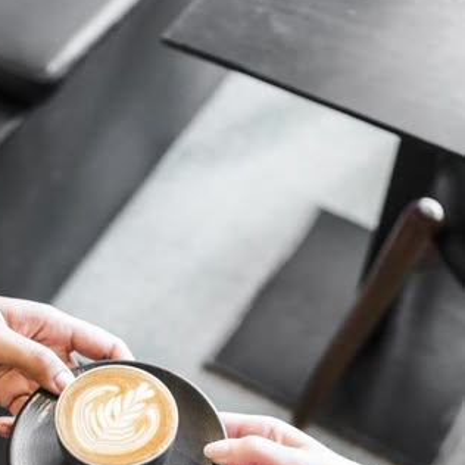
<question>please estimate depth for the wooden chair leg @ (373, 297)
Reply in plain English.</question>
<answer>Looks like 1.39 meters.</answer>
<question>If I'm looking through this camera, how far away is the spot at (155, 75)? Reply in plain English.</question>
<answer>Roughly 1.62 meters from the viewpoint.</answer>
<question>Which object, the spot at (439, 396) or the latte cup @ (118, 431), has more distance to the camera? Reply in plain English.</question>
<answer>It's the spot at (439, 396).</answer>
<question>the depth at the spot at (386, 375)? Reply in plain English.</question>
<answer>Approximately 1.56 meters.</answer>
